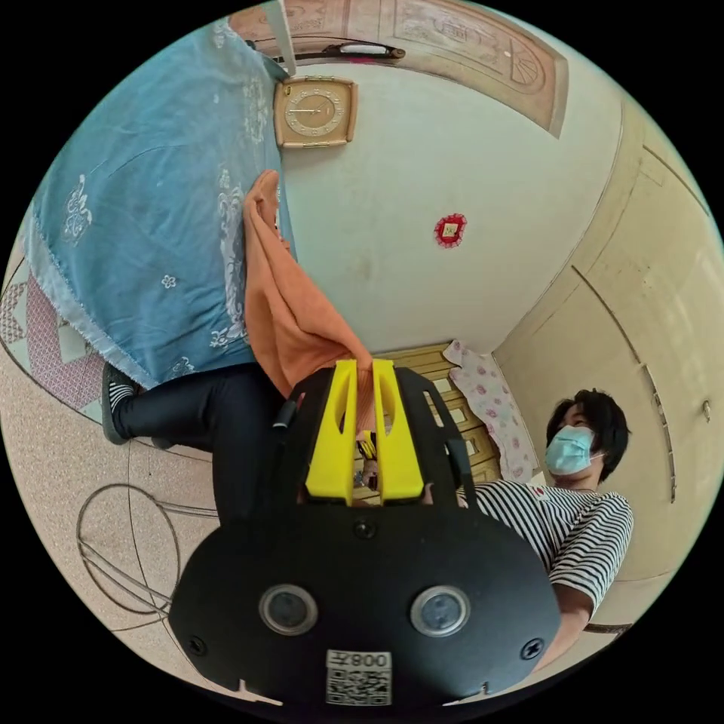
What's the z-distance of pixel [502, 286] from the camera? (Unit: feet)

6.6

Quick one: depth of pixel [203, 253]? (Unit: feet)

0.8

What depth would a depth sensor at the camera report for pixel [341, 190]? (Unit: feet)

3.4

Which has the larger distance to the camera, pixel [299, 240] or pixel [436, 339]?

pixel [436, 339]

Length of the straight line joining pixel [341, 190] and pixel [299, 240]? (Unit: feet)

1.4

Estimate how far from the lens pixel [439, 362] is. (Unit: feet)

8.5

What distance is pixel [501, 475] from the camera at? (Unit: feet)

6.2

